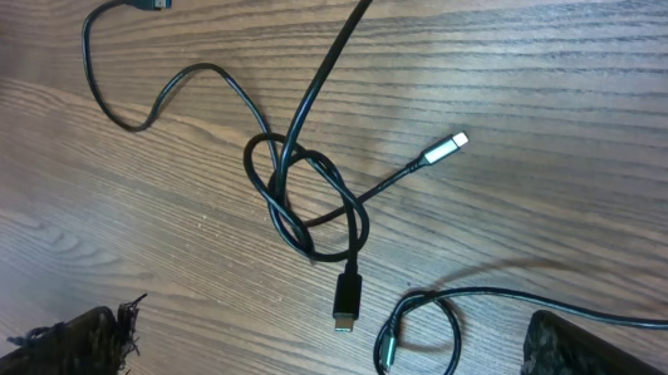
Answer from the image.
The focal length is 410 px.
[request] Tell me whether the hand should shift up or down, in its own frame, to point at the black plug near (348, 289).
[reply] Down.
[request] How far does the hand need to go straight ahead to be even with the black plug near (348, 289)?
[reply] 84 millimetres.
